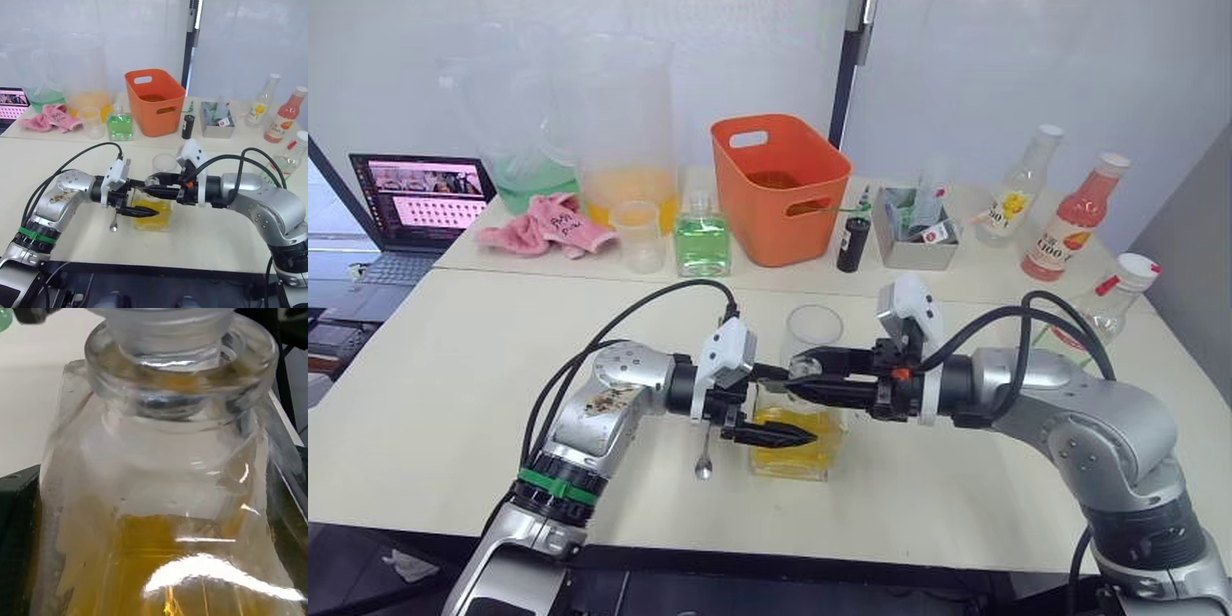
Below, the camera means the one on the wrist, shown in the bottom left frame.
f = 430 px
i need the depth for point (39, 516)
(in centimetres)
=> about 8.0 centimetres
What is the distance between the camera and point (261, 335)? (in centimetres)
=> about 8.2 centimetres
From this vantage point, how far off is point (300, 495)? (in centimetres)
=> about 7.9 centimetres
